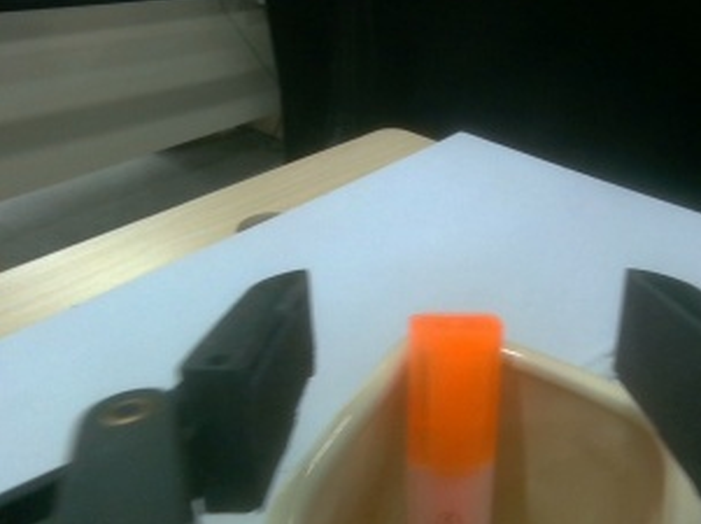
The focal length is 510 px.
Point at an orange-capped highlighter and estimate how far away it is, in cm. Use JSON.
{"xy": [455, 422], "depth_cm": 12.8}
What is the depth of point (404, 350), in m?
0.137
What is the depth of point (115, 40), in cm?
126.2
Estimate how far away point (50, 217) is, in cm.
155.0
